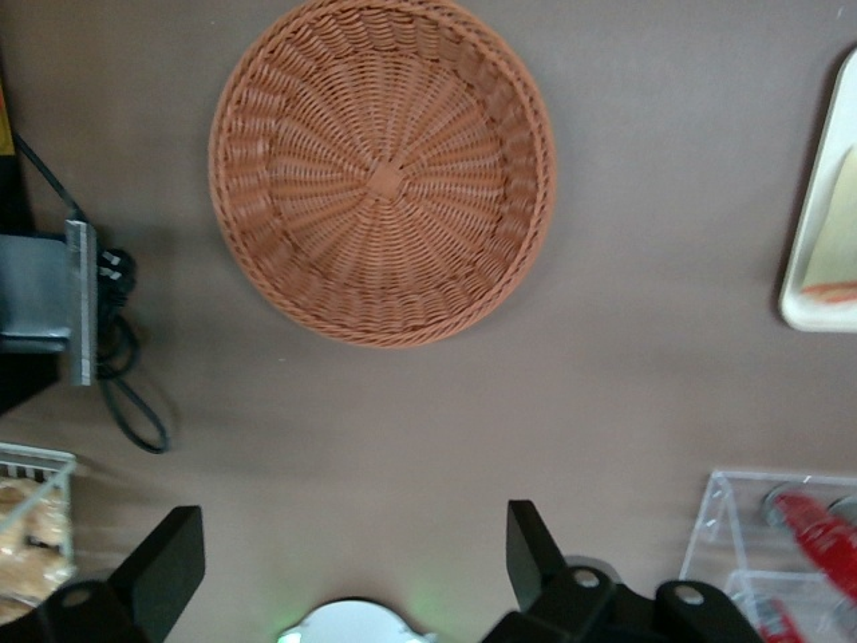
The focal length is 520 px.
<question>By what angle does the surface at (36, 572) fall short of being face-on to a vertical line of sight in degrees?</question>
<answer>20 degrees</answer>
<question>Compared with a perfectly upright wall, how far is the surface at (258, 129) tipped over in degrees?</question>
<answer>36 degrees</answer>
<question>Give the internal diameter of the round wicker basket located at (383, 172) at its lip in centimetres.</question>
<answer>27.5 cm</answer>
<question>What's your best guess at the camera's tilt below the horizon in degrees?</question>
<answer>71 degrees</answer>
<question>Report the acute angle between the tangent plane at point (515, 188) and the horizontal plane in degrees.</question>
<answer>60 degrees</answer>
